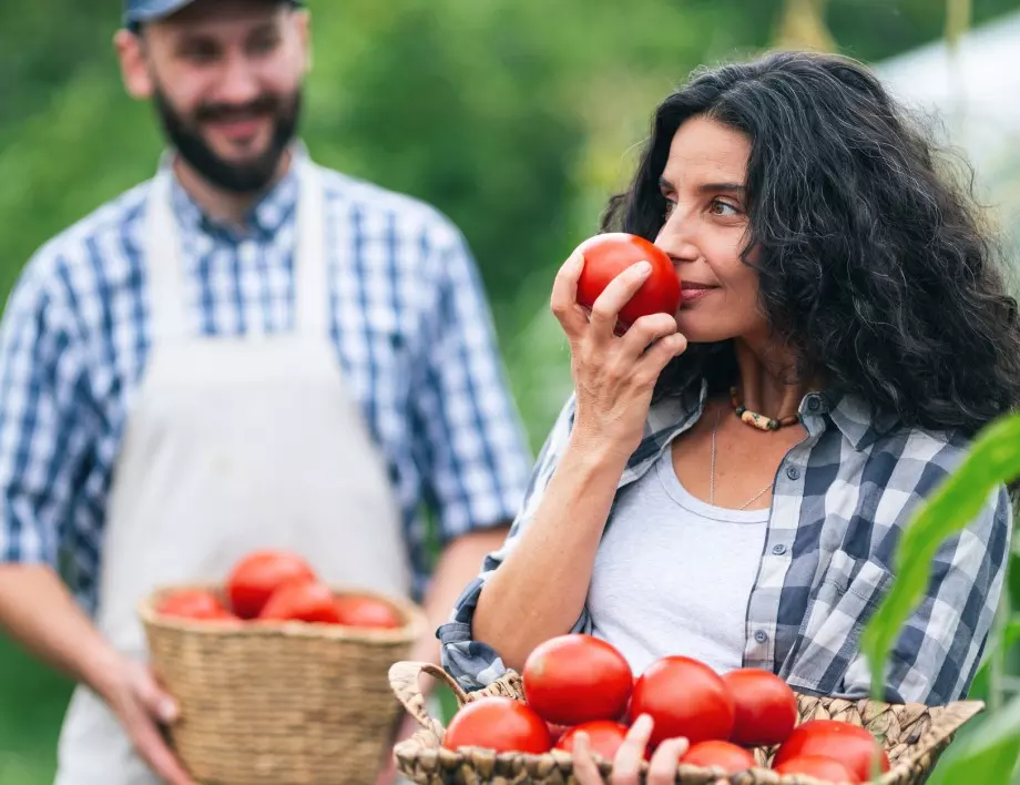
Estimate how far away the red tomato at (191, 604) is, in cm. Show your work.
Edges: (154, 609), (237, 617)
Real size ≈ 8.3 cm
Apparent size = √((237 - 154)² + (617 - 609)²) = 83 px
Focal length ≈ 2940 px
Distance from the camera = focal length × real size / apparent size = 2940 × 8.3 / 83 = 294.0 cm
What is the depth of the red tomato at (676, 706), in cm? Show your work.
Edges: (630, 706), (734, 706)
Real size ≈ 7.7 cm
Apparent size = 734 - 630 = 104 px
Distance from the camera = focal length × real size / apparent size = 2940 × 7.7 / 104 = 217.7 cm
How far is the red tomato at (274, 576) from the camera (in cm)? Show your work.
Edges: (230, 606), (305, 559)
Real size ≈ 8.9 cm
Apparent size = √((305 - 230)² + (606 - 559)²) = 89 px
Distance from the camera = focal length × real size / apparent size = 2940 × 8.9 / 89 = 294.0 cm
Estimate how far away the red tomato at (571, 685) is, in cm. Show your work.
Edges: (522, 680), (633, 680)
Real size ≈ 8.4 cm
Apparent size = 633 - 522 = 111 px
Distance from the camera = focal length × real size / apparent size = 2940 × 8.4 / 111 = 222.5 cm
